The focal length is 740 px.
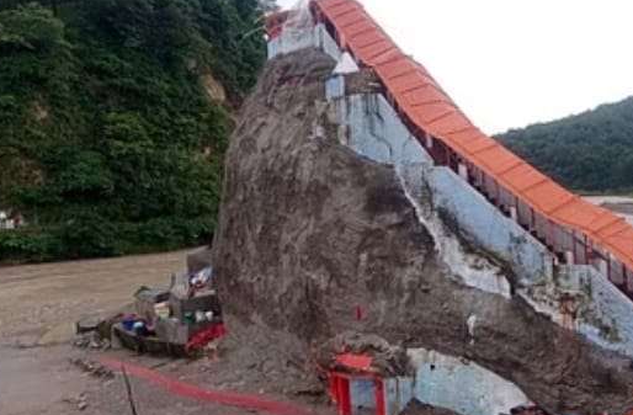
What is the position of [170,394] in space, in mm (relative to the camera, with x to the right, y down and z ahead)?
(-2257, 2895, 11468)

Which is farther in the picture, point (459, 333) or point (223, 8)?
point (223, 8)

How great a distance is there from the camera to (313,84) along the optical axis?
1151 cm

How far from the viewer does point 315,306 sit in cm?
1040

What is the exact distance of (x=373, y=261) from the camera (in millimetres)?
9617

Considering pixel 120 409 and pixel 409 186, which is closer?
pixel 409 186

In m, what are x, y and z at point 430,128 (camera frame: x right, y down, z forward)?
(1.38, -0.96, 8.92)

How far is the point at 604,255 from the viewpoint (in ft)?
24.0

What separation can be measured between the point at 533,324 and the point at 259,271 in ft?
17.9

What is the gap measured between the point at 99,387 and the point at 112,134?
2568cm

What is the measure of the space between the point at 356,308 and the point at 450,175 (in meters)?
2.23

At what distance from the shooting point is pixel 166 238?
36426 millimetres

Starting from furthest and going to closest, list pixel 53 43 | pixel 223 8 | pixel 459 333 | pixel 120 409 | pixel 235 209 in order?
pixel 223 8
pixel 53 43
pixel 235 209
pixel 120 409
pixel 459 333

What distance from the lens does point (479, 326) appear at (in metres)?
8.15

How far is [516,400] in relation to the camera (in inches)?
307

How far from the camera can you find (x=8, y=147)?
1375 inches

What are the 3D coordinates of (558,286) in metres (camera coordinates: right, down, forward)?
(2.50, 0.81, 7.60)

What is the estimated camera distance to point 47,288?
2653cm

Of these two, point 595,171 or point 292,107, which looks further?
point 595,171

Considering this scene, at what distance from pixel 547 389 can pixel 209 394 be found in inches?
209

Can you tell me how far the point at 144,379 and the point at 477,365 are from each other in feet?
21.1

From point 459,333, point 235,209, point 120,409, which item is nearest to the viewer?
point 459,333

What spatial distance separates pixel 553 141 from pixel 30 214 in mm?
33498
